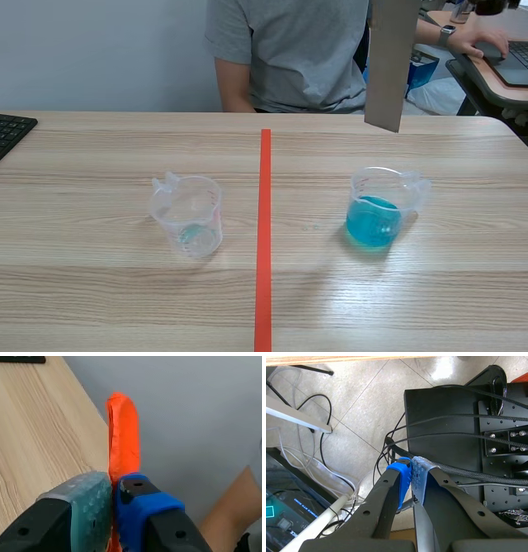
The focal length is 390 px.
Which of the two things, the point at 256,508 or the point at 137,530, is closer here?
the point at 137,530

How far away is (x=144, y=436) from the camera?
103.2cm

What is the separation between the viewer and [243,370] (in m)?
0.868

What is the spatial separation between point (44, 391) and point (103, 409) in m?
0.279

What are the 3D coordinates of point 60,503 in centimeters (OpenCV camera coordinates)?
(-1.8, 1.3, 10.0)

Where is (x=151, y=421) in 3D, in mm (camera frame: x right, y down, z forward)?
(52, -81, 1000)

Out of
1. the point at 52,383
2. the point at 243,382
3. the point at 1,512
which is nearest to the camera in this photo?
the point at 1,512

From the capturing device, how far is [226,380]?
0.890 metres

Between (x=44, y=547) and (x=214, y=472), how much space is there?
3.258 feet

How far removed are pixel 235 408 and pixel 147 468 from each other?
301mm

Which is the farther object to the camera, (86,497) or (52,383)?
(52,383)

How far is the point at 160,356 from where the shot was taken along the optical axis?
2.934 ft

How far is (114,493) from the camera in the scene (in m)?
0.129

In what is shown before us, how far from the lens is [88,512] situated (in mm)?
111

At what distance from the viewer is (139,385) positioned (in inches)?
37.37

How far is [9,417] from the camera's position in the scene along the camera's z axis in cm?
66.0

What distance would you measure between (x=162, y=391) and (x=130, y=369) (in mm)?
91

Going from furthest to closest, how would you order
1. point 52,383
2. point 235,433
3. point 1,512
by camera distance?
point 235,433 → point 52,383 → point 1,512

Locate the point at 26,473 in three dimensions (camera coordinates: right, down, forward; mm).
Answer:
(-153, 29, 583)

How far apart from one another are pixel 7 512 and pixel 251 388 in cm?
61.2

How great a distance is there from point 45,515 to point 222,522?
0.688 meters

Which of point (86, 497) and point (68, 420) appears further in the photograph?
point (68, 420)

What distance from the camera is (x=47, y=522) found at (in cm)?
9.1
